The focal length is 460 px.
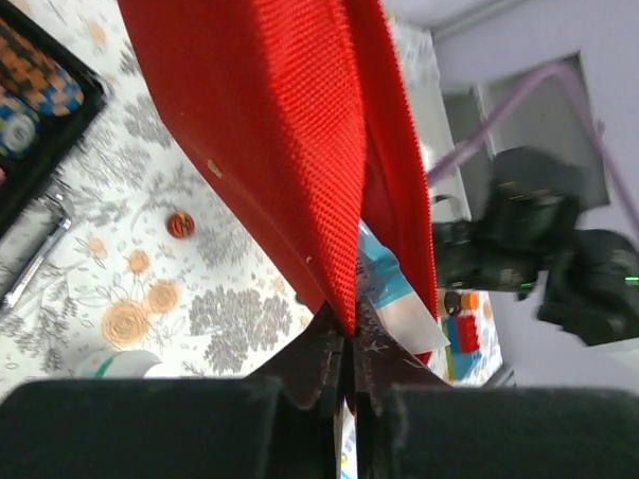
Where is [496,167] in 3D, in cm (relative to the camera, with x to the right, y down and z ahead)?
(12.4, -5.0, 31.1)

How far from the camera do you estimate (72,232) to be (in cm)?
38.7

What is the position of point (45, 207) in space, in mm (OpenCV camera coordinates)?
(-216, -25, 376)

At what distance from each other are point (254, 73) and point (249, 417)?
0.065 meters

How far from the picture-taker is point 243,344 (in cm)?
48.7

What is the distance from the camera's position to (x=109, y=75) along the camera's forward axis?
16.90 inches

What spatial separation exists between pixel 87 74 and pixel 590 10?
791 millimetres

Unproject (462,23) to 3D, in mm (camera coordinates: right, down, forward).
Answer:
(283, -425, 880)

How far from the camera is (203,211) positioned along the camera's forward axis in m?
0.478

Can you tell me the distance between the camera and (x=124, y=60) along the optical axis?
0.442 metres

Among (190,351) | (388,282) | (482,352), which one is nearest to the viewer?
(388,282)

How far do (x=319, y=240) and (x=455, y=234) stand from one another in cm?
28.7

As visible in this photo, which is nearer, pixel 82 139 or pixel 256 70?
pixel 256 70

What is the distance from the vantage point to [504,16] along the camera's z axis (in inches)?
33.20

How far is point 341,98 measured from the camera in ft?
0.308

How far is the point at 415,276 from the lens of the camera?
12.8cm

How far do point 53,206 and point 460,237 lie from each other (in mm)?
327

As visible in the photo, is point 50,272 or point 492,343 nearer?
point 50,272

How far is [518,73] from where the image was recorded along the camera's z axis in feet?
2.408

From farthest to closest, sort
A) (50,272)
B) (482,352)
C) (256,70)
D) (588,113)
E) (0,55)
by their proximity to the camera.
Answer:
(482,352) → (588,113) → (50,272) → (0,55) → (256,70)

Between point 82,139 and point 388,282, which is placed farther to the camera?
point 82,139

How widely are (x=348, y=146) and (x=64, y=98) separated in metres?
0.344

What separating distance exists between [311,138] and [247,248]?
0.429m
